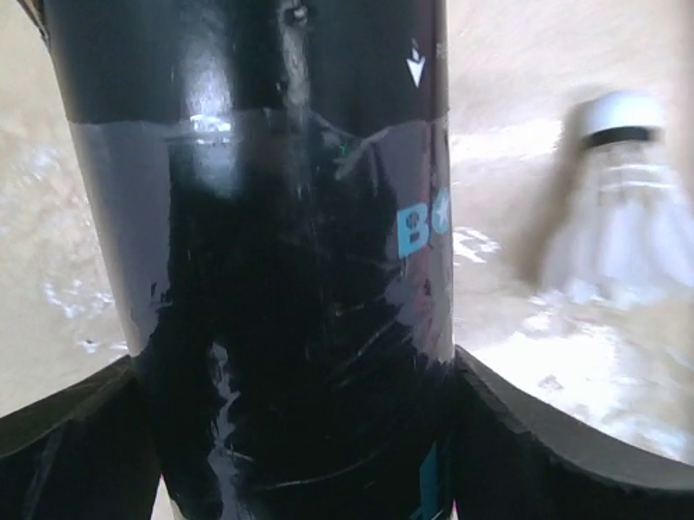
<question>Can you tell me which is farther away, the spot at (321, 259) or the shuttlecock at (633, 197)?</question>
<answer>The shuttlecock at (633, 197).</answer>
<question>Of the two, the spot at (571, 118) and the black tube at (288, 270), which is closest to the camera?</question>
<answer>The black tube at (288, 270).</answer>
<question>Can you tell how far the spot at (182, 18) is from the camera in m?</question>
<answer>0.073 metres.</answer>
<question>Depth estimate for the spot at (238, 141), please. Report lengths in m.</question>
<answer>0.077 metres.</answer>
